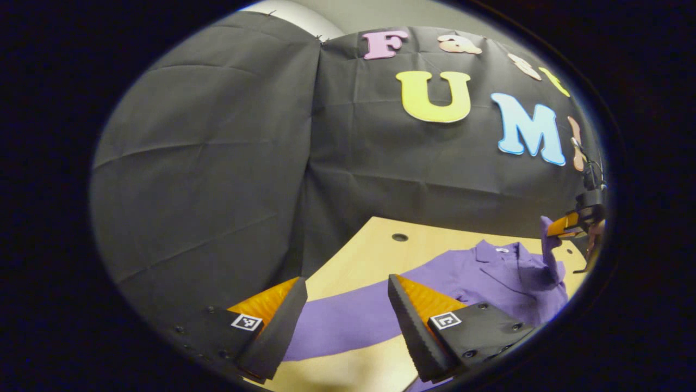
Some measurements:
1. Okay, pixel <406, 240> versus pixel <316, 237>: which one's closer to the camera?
pixel <406, 240>
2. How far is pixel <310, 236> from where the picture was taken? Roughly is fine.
111 centimeters
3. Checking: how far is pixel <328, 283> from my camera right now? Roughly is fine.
37 centimeters
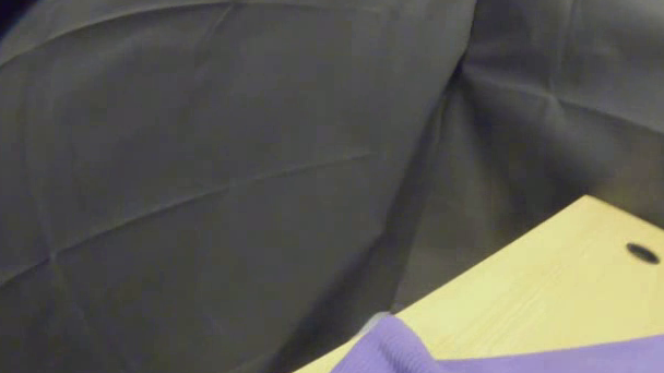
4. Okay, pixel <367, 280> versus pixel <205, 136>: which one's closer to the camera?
pixel <205, 136>
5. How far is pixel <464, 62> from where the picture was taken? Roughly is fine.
85 centimeters
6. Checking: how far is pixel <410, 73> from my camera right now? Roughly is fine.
81 centimeters
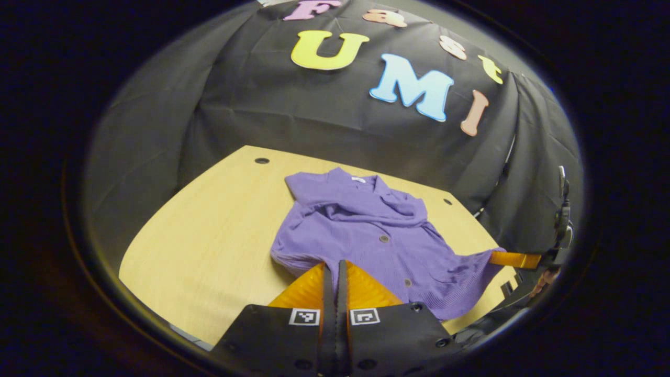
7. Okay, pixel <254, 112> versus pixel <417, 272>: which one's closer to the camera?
pixel <417, 272>
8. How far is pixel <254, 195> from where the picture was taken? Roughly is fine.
45 centimeters
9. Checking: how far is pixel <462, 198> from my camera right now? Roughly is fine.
71 centimeters
